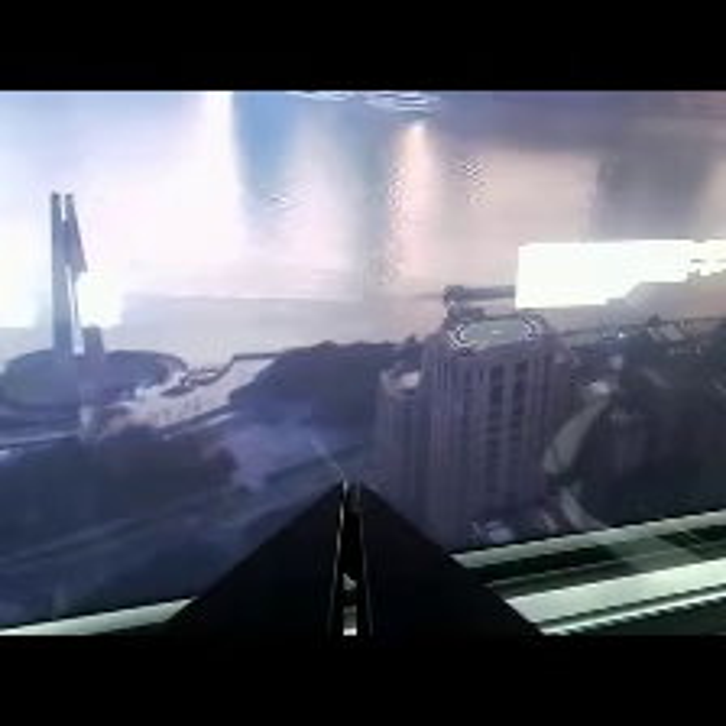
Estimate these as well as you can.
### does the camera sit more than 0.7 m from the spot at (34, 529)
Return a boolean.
false

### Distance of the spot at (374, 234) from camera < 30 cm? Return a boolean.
false

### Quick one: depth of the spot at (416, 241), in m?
around 0.467 m

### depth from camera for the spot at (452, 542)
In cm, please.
around 55.4 cm

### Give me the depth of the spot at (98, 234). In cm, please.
around 40.9 cm

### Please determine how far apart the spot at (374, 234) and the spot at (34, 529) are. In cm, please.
around 26.3 cm

